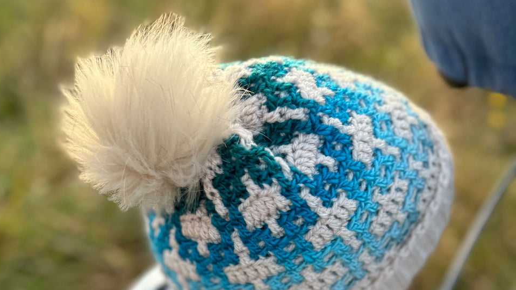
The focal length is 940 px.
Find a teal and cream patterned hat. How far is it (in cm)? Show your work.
Location: (263, 183)
Opposite edges: (78, 79), (417, 270)
Apparent size = sqrt((417 - 78)^2 + (270 - 79)^2) = 389 px
Physical size: about 26.7 cm
Depth = focal length * physical size / apparent size = 940 * 26.7 / 389 = 64.5 cm
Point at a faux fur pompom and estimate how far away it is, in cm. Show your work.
Location: (149, 114)
Opposite edges: (105, 193), (194, 33)
Apparent size = sqrt((194 - 105)^2 + (193 - 33)^2) = 183 px
Physical size: about 12.1 cm
Depth = focal length * physical size / apparent size = 940 * 12.1 / 183 = 62.2 cm
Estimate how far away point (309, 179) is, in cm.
63.3
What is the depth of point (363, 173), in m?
0.643
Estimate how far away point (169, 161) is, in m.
0.624
